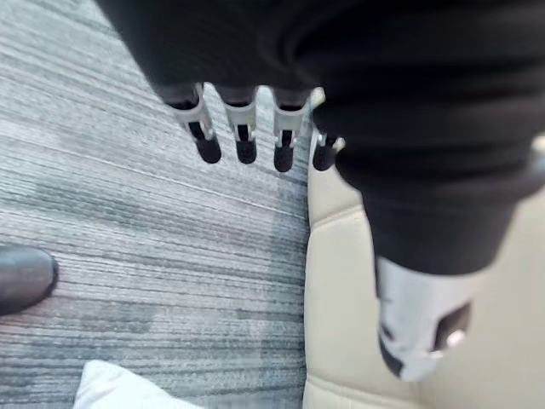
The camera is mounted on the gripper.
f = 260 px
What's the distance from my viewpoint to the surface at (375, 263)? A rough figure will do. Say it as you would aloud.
Three inches

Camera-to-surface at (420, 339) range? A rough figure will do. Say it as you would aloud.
Three inches

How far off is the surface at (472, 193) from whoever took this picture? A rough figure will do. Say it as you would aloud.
Two inches

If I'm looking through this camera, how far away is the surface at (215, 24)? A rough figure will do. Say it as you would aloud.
Two inches

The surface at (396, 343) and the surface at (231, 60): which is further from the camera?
The surface at (396, 343)

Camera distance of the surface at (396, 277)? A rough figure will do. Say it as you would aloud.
Three inches

